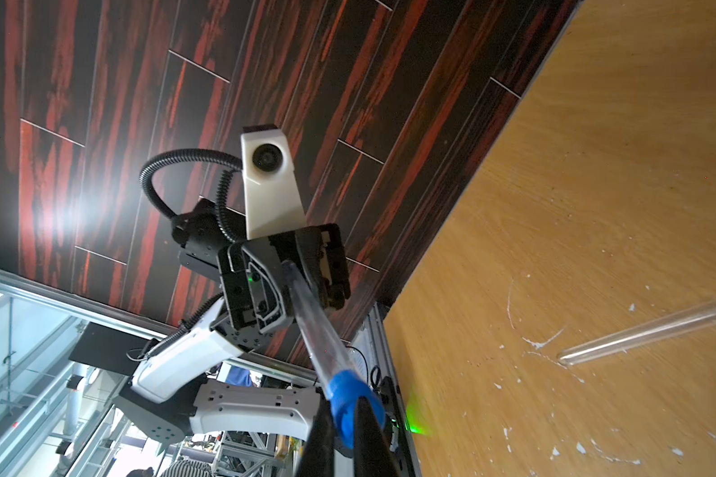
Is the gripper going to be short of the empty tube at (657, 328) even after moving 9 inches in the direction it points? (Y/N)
N

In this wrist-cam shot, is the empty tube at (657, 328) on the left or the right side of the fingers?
right

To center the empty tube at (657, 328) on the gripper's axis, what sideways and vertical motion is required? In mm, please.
273 millimeters to the right, 89 millimeters down

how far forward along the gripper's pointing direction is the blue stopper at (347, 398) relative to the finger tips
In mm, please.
5 millimeters

